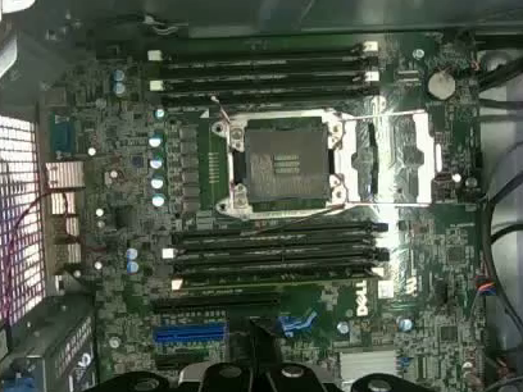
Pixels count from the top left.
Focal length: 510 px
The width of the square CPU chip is 5.8 cm.
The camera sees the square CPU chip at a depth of 35.8 cm.
